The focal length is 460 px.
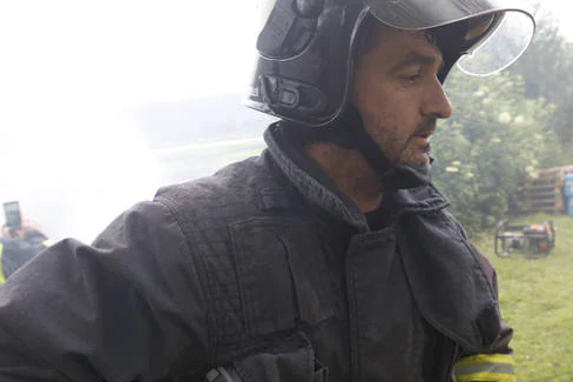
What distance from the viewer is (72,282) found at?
1023 millimetres

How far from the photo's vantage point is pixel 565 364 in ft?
13.9

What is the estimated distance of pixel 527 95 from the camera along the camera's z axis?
20144 mm

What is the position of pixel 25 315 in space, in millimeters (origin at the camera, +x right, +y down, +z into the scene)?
(-534, 261, 963)

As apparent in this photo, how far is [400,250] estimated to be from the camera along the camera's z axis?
138 centimetres

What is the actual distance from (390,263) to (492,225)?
9.84 m

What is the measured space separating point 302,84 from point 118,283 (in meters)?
0.81

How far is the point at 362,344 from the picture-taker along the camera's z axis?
3.92 ft

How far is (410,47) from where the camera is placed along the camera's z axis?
4.57 feet

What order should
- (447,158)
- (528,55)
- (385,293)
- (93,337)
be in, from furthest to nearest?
(528,55), (447,158), (385,293), (93,337)

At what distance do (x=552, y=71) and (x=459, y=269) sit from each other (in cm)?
2213

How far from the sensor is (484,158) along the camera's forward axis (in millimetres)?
10192

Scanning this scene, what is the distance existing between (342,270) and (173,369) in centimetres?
52

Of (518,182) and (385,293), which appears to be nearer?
(385,293)

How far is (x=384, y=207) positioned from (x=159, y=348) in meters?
0.82

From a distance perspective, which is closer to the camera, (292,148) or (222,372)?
(222,372)

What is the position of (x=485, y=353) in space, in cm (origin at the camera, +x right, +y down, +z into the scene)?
(73, 59, 156)

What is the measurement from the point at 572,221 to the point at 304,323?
11.0m

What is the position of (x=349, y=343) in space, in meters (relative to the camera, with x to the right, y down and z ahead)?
(0.18, 0.42, 1.20)

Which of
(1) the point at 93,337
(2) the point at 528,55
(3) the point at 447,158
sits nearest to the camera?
(1) the point at 93,337

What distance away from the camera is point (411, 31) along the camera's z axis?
1412 mm

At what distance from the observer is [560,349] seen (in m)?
4.53

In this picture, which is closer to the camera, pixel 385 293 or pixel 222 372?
pixel 222 372
